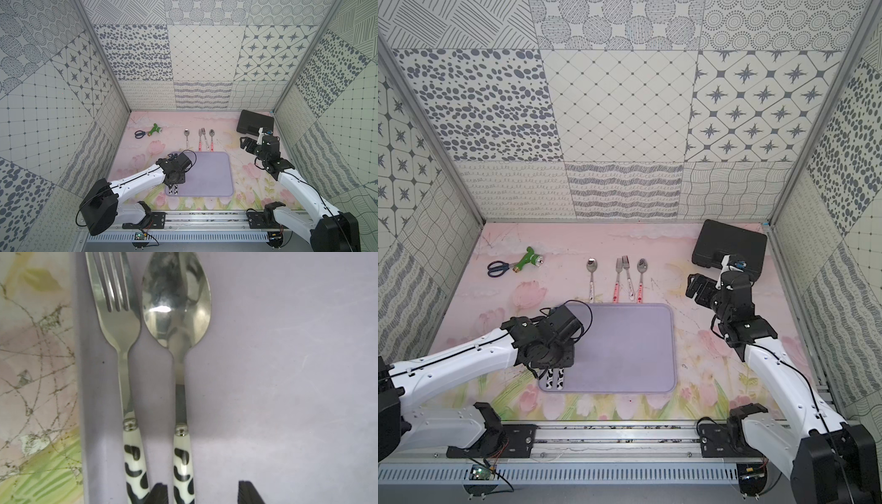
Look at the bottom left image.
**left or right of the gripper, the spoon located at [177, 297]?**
left

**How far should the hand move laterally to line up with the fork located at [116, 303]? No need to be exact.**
left 5 cm

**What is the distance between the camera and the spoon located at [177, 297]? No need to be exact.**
11 cm

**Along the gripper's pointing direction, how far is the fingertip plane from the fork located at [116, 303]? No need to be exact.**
6 cm

